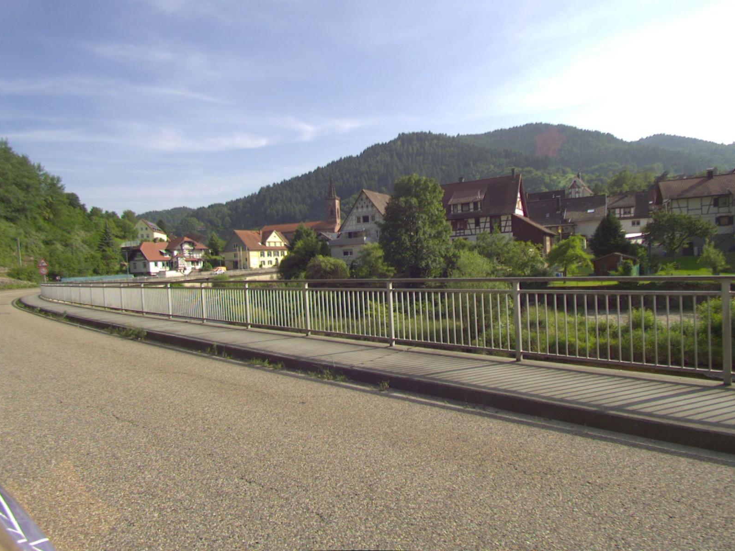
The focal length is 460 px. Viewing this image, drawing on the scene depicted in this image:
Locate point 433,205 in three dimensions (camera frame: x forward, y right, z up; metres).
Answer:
(47.61, 6.92, 7.14)

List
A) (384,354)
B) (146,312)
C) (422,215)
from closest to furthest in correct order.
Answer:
1. (146,312)
2. (384,354)
3. (422,215)

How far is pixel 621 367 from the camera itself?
90.6 ft

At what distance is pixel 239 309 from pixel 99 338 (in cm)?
450

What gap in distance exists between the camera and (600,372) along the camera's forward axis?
28370 mm

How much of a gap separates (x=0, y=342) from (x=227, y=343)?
24.2ft

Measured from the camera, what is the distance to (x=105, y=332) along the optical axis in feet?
46.8

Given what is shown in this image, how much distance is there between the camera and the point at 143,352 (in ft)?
33.6

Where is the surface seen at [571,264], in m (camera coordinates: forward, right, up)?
(43.29, 19.23, 0.99)

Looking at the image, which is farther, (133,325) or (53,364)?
(133,325)

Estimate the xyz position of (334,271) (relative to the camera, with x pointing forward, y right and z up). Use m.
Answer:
(60.36, -4.38, 0.51)

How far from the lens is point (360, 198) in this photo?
74659 millimetres

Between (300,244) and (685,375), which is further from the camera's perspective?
(300,244)

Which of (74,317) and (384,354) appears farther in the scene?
(384,354)

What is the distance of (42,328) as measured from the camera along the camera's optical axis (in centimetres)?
1606

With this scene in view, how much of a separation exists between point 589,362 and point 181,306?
24.4 m

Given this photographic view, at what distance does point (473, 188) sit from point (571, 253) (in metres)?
29.8

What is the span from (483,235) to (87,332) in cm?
4638

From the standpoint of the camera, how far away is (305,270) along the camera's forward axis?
7159cm

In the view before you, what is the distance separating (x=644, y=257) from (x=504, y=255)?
14.6 m

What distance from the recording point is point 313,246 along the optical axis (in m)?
72.6

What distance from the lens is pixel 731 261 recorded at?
53.0 metres

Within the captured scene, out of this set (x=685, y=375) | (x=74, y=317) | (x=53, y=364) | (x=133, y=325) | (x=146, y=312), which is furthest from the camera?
(x=685, y=375)
